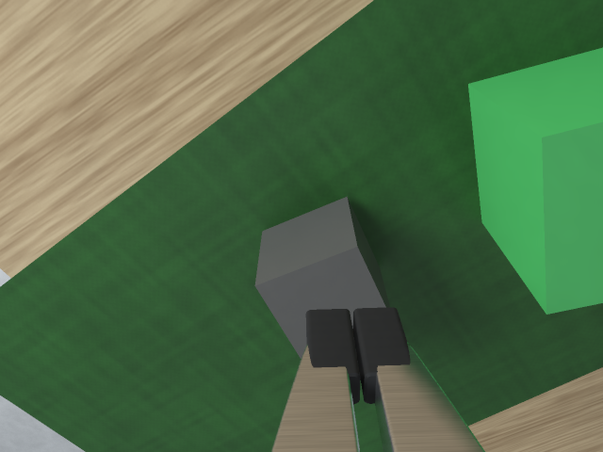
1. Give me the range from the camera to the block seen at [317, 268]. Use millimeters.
163
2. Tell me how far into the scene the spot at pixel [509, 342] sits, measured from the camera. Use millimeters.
232
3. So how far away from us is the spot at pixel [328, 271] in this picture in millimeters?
164
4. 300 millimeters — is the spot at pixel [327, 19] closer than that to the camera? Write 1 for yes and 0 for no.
1
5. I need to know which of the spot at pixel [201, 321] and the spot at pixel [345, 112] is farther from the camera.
spot at pixel [201, 321]
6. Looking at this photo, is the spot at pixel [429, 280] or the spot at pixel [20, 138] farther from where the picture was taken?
spot at pixel [429, 280]
